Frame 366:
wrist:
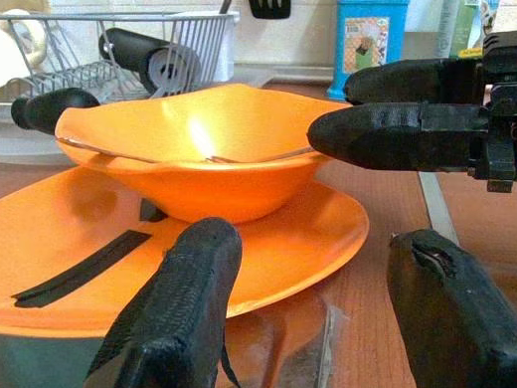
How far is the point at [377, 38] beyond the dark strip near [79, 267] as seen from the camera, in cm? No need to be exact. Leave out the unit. 39
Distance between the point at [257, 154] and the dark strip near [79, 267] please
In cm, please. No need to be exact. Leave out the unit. 16
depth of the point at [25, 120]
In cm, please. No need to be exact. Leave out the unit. 38
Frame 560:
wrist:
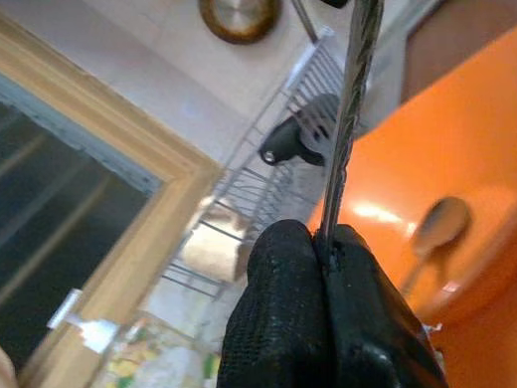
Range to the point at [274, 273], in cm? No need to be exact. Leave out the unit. 7
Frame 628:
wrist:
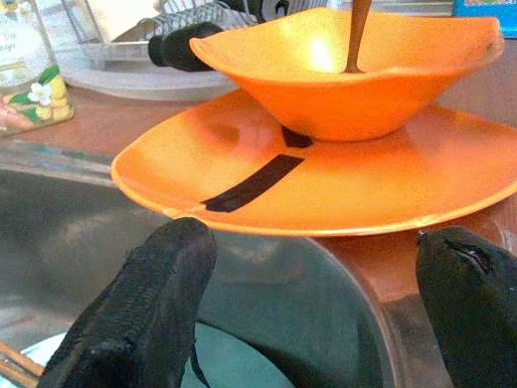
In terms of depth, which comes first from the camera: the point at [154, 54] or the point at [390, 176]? point at [390, 176]
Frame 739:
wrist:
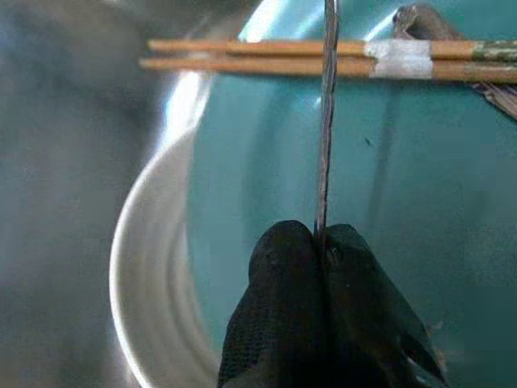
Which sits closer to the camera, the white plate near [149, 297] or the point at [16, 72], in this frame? white plate near [149, 297]
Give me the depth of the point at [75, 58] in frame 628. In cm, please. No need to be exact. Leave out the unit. 48
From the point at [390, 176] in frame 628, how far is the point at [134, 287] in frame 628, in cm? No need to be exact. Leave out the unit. 18
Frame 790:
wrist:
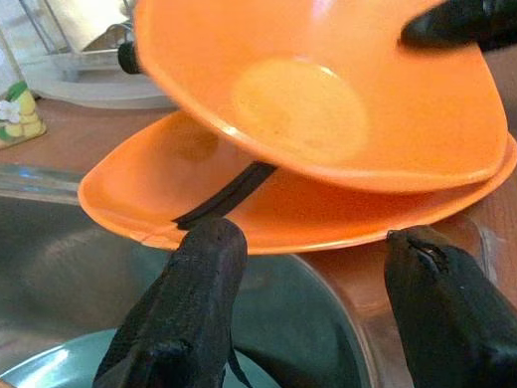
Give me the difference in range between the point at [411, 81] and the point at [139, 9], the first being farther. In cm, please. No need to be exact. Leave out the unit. 7
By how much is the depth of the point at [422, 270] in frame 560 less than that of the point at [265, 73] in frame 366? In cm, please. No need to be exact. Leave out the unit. 50
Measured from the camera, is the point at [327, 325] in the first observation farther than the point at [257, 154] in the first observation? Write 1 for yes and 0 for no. 0
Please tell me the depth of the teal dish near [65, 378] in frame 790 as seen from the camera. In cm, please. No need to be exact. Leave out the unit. 28
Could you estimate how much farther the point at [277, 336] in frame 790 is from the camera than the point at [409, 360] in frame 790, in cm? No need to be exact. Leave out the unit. 12
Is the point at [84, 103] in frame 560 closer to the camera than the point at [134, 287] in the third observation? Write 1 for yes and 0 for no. 0
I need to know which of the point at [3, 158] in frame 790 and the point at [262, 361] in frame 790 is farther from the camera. point at [3, 158] in frame 790
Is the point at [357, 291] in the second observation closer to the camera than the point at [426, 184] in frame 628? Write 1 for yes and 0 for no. 1
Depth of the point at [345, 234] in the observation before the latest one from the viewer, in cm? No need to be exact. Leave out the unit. 9
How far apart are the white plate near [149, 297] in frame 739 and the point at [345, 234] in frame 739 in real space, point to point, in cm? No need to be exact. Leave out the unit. 13
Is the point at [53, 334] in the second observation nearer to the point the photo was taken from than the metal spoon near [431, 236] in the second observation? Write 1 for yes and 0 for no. 0
